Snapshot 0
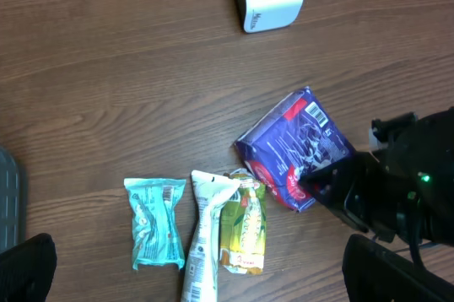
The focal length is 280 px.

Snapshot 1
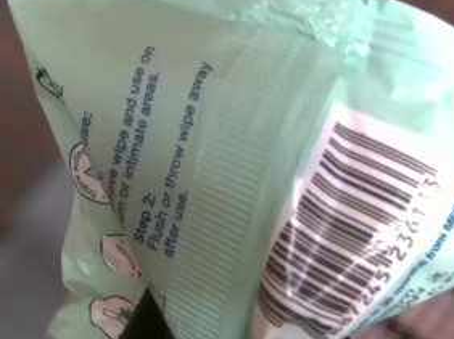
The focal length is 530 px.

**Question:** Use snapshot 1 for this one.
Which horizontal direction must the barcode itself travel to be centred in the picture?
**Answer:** Left.

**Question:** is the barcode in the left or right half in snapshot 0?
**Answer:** Right.

